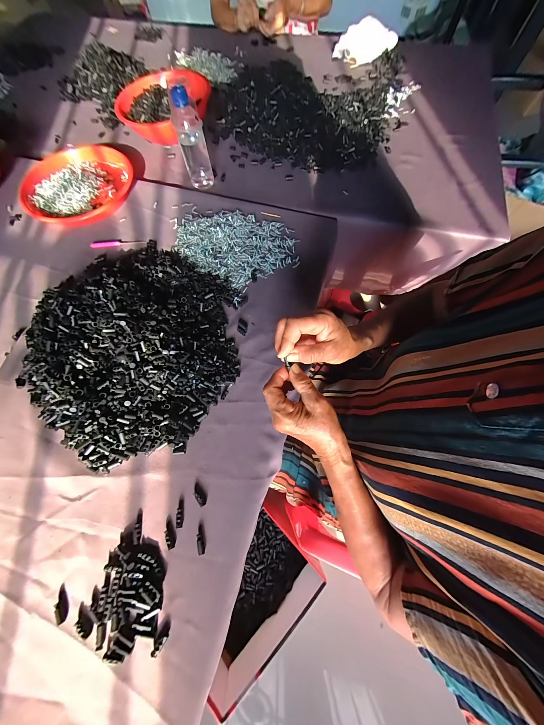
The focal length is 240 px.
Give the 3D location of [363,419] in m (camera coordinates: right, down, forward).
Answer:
(0.130, 0.081, 0.341)

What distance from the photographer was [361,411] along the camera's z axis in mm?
357

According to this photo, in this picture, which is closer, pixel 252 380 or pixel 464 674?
pixel 464 674

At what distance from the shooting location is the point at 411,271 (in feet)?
2.166

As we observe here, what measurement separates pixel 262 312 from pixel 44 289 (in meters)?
0.439

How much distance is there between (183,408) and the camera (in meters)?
0.387

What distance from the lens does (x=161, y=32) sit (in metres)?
0.905

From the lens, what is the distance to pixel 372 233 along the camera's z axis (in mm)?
578

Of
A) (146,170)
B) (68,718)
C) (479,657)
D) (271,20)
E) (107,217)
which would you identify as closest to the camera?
(479,657)

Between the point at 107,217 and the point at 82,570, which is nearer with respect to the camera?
the point at 82,570

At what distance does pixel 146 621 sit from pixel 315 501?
28.5 centimetres

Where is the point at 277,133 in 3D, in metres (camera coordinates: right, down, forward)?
(0.014, -0.600, 0.631)

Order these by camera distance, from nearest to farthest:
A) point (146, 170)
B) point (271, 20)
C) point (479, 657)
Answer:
point (479, 657)
point (146, 170)
point (271, 20)

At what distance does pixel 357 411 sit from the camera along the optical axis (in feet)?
1.218

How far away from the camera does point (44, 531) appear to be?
341 millimetres

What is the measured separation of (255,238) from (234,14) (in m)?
0.880

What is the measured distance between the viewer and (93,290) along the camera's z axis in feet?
1.369

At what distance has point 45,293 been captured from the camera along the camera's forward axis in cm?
47.4

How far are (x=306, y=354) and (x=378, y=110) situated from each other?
853mm

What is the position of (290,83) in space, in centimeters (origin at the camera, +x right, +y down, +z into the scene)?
(4.7, -72.7, 62.7)

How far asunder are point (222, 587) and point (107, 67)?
1.311 meters

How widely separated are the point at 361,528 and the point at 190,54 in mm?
1398

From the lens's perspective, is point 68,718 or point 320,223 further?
point 320,223
